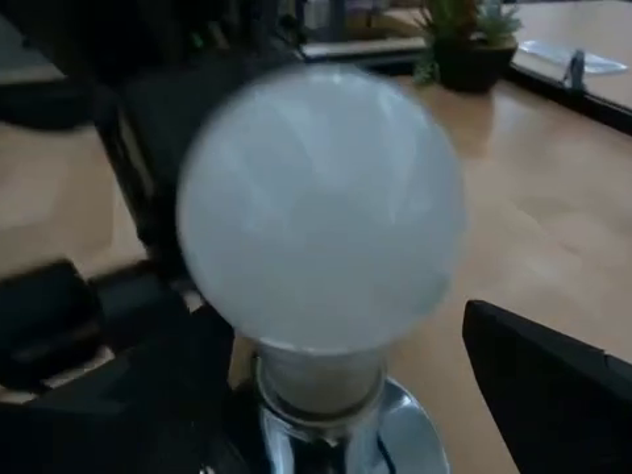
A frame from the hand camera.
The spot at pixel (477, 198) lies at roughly 349 mm from the camera.
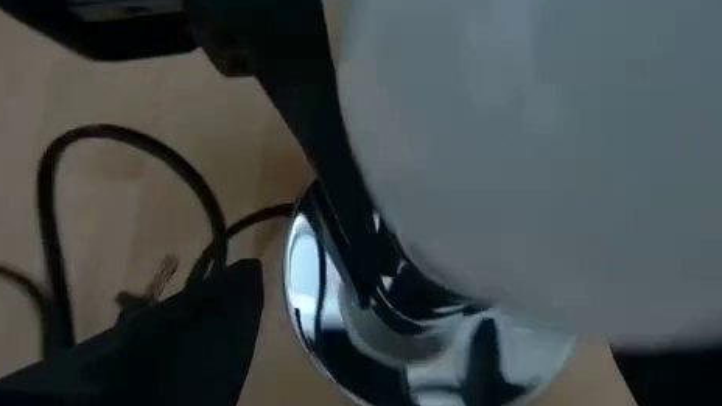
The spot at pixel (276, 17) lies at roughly 115 mm from the camera.
